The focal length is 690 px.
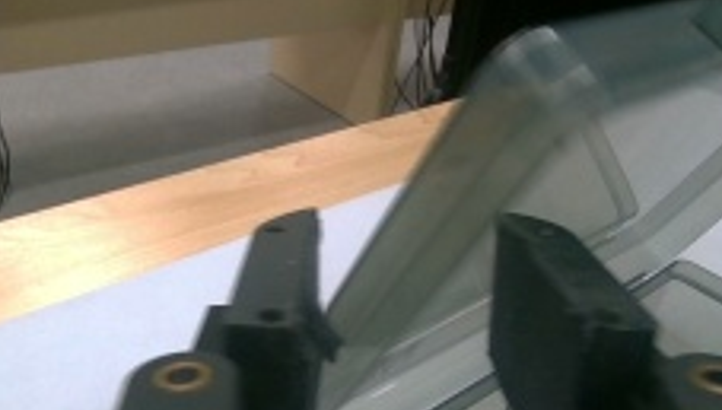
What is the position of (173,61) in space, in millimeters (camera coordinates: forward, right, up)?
(2362, -637, 482)

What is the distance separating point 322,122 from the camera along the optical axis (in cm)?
208.7

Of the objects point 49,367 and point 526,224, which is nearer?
point 526,224

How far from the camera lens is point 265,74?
235.3 cm

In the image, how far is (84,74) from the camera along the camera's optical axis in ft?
7.255

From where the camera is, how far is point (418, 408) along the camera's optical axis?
186 mm

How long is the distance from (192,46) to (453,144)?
154.4cm

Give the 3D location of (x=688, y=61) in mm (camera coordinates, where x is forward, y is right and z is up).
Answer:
(96, 44, 19)

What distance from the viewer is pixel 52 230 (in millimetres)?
344

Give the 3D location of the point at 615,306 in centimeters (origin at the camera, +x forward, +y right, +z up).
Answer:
(8.0, 2.9, -1.2)

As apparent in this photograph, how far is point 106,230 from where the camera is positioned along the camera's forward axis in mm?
349

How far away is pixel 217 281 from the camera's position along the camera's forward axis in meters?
0.289

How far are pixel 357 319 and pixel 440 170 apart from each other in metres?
0.032

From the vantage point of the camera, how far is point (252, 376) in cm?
7.8

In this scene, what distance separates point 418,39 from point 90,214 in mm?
1728

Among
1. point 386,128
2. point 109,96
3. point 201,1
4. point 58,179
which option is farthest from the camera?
point 109,96

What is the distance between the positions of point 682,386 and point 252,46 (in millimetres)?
2583

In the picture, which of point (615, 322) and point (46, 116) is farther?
point (46, 116)

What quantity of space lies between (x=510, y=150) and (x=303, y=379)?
0.039 meters

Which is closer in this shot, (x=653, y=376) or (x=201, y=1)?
(x=653, y=376)

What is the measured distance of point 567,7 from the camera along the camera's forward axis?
4.355 feet

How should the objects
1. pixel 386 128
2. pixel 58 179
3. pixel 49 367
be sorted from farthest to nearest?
pixel 58 179
pixel 386 128
pixel 49 367

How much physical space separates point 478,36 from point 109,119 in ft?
3.510
